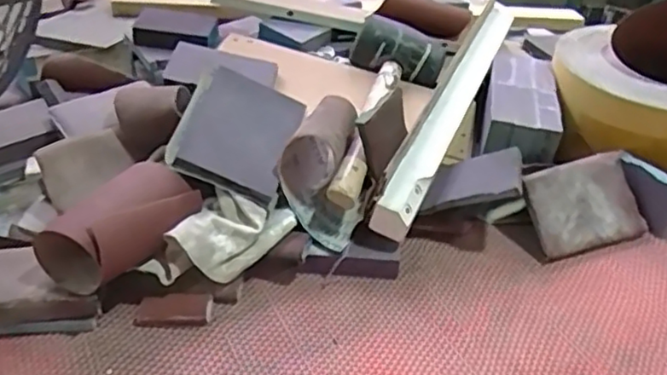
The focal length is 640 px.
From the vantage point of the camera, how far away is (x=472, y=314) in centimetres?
58.7

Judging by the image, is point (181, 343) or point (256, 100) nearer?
point (181, 343)

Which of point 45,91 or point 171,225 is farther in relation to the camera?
point 45,91

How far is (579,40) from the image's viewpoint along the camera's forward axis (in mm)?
809

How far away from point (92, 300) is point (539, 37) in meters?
0.75

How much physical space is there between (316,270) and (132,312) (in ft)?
0.55

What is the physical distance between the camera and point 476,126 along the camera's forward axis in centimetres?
75.8

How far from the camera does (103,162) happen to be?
0.62 m

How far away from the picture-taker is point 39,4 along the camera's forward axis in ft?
3.49

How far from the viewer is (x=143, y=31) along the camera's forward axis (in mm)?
770

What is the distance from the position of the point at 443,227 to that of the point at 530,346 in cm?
14.7

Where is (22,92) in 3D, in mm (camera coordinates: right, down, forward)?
(-385, -118, 793)

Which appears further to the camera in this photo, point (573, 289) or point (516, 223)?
point (516, 223)

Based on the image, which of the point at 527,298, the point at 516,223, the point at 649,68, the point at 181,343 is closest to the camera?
the point at 181,343

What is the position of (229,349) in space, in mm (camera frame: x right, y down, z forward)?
(-87, 136, 535)

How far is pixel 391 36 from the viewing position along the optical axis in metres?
0.79

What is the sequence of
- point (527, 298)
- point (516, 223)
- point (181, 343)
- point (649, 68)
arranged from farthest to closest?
point (649, 68) > point (516, 223) > point (527, 298) > point (181, 343)

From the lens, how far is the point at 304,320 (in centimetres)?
56.6

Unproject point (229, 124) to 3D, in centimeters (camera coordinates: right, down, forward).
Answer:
(-10.0, -6.1, 62.0)

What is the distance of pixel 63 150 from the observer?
612 mm

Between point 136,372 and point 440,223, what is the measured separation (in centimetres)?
32.2

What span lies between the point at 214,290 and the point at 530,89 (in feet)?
1.37

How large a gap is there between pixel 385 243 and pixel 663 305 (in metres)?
0.27
